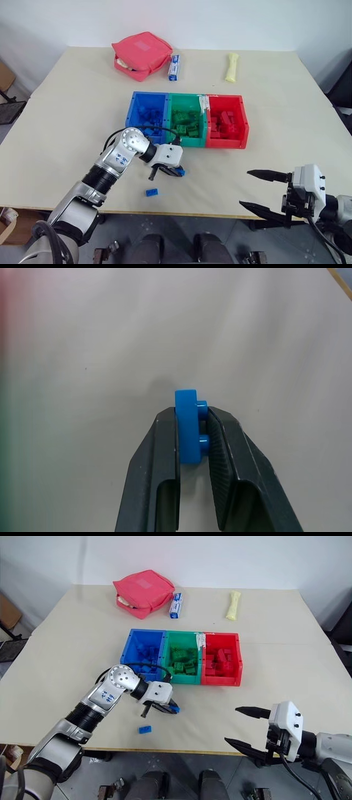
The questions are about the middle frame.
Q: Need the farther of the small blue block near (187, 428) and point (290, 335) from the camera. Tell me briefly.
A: I'd go with point (290, 335).
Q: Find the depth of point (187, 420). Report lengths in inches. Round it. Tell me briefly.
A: Looks like 4 inches.
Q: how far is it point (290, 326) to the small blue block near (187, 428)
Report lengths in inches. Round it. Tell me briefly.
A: The distance is about 3 inches.
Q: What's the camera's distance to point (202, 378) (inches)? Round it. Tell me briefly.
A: Point (202, 378) sits about 4 inches away.
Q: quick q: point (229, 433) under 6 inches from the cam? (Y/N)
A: Y.
